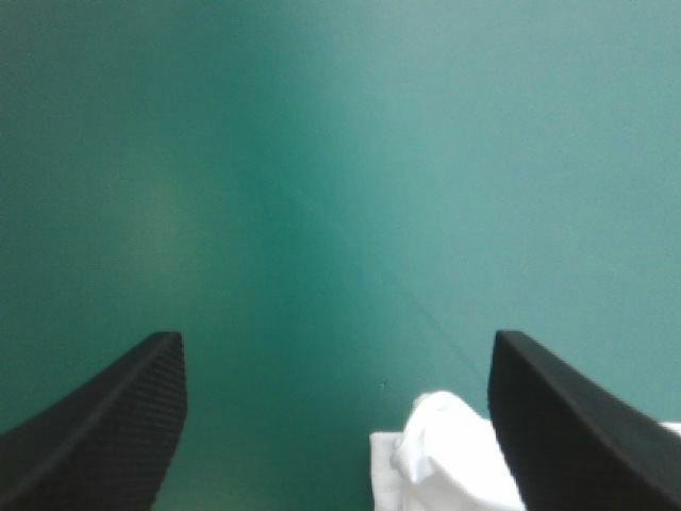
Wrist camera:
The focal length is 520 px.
Operator: Lateral offset direction of the T-shirt at column 442, row 452 relative to the TCP: left or right?
Robot: Right.
Operator: Work out whether, in its camera frame, the gripper shifts up or down to point straight at the T-shirt at column 442, row 452.
Robot: Down.
Operator: At what distance from the camera does the T-shirt at column 442, row 452 appear? Report lengths in cm.
Robot: 20.2 centimetres.
